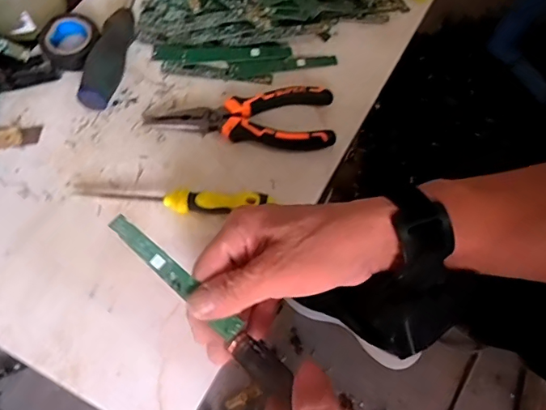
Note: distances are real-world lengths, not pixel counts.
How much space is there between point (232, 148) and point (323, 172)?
0.079 meters

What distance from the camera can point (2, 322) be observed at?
359 millimetres

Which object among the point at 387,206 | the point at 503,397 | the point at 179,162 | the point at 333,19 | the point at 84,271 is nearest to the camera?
the point at 387,206

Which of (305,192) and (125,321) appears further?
(305,192)

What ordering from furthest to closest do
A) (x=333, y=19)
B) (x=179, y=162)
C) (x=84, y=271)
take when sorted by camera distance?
(x=333, y=19) > (x=179, y=162) > (x=84, y=271)

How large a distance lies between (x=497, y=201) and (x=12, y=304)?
0.337 meters

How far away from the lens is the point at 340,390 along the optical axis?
29.29 inches

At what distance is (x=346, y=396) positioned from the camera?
2.428 ft

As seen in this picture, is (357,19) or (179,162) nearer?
(179,162)

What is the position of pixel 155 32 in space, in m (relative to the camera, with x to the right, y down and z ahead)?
(-0.108, -0.160, 0.466)

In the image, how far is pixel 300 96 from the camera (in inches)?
16.98

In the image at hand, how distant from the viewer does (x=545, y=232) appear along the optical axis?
0.299 metres

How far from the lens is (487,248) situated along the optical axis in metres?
0.298

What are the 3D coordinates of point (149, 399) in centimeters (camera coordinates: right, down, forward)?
(-8.2, 12.9, 33.6)

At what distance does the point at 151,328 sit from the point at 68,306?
0.063 m

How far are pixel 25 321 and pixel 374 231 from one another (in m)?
0.252

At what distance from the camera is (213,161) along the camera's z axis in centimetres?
41.5

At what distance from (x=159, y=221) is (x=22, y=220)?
4.06 inches

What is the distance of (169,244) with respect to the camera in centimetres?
38.8

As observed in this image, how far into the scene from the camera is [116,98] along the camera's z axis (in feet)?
1.452

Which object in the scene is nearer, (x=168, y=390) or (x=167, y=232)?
(x=168, y=390)

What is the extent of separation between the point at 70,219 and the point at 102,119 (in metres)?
0.093

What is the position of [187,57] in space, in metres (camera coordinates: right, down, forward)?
(-0.077, -0.133, 0.455)
